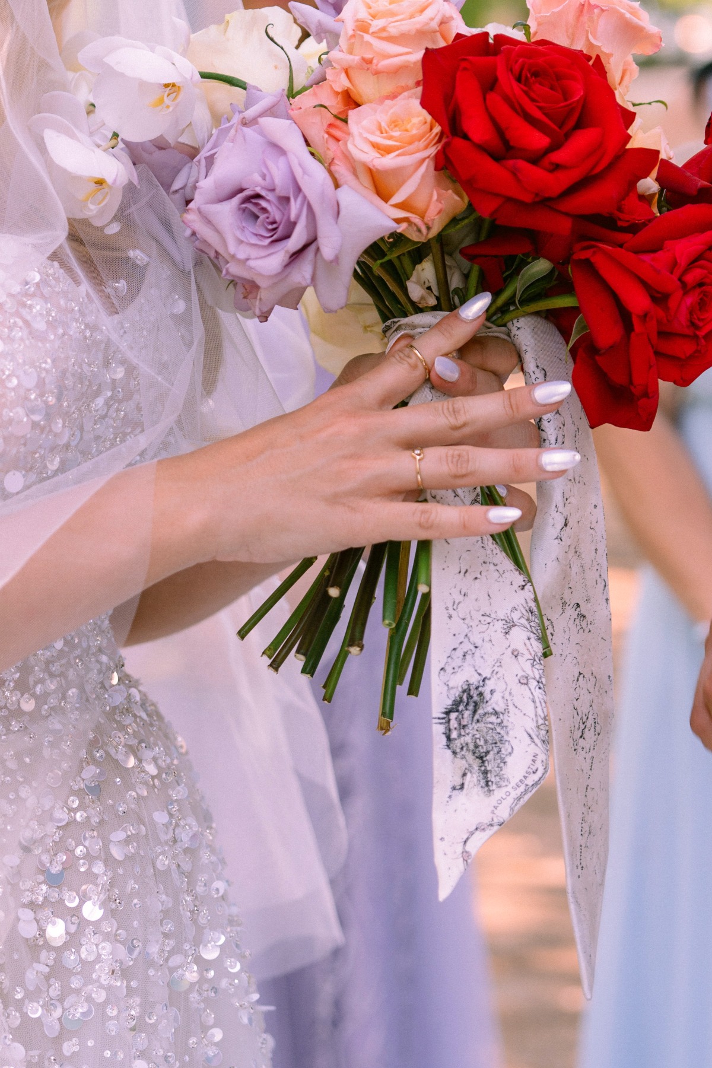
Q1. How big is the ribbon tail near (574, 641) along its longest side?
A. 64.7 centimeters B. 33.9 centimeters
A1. B.

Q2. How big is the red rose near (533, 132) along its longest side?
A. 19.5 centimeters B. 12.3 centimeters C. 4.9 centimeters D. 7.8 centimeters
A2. B.

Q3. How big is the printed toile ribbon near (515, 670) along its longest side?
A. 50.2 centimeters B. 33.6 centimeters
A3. B.

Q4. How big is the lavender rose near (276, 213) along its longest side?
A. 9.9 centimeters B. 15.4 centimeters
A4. A.

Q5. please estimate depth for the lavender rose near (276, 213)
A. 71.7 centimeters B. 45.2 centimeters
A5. A.

